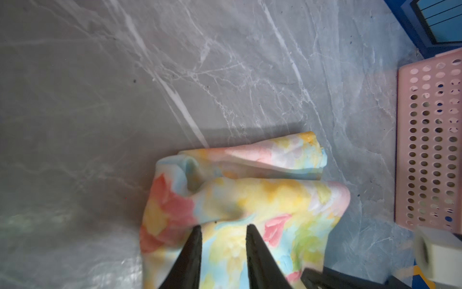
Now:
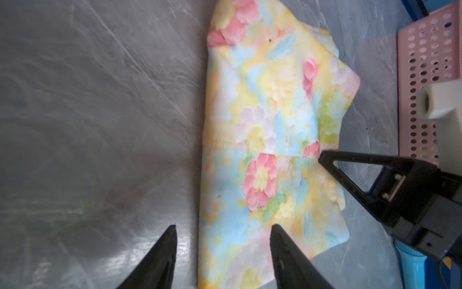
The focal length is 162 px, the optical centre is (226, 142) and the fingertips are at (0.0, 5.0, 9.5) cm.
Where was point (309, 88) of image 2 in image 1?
[276, 232]
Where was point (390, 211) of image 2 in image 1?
out of view
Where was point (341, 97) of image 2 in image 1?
[326, 218]
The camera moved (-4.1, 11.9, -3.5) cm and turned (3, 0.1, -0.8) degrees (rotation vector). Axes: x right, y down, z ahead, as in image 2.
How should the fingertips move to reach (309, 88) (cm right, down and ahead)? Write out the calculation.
Same point in image 1: (276, 232)
Lens distortion: small
With the camera's turn undone = (276, 232) rotated by (-3, -0.1, 0.8) degrees = (276, 244)
Parallax in y = 244 - 88 = 156 px
Pixels from centre = 244 - 142 = 102 px
Depth = (focal length × move down - pixels from centre × move ahead) / parallax = (162 × 11.9 - 102 × (-3.5)) / 156 = (1927.8 - (-357)) / 156 = 2284.8 / 156 = 14.6 cm
Right of the camera ≈ 7.5 cm
Down from the camera ≈ -4.6 cm
Offset = (right, down, depth) - fingertips = (7.5, -4.6, 14.6) - (0.0, 5.0, 9.5) = (7.5, -9.6, 5.1) cm
Would closing now pinch that exact spot? no
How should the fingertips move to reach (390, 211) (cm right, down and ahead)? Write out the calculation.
Same point in image 1: out of view, so can't triangulate
Depth by eye ≈ 15.7 cm
Right of the camera ≈ 16.0 cm
Down from the camera ≈ 6.3 cm
Offset = (right, down, depth) - fingertips = (16.0, 6.3, 15.7) - (0.0, 5.0, 9.5) = (16.0, 1.3, 6.2) cm
Would closing now pinch that exact spot? no
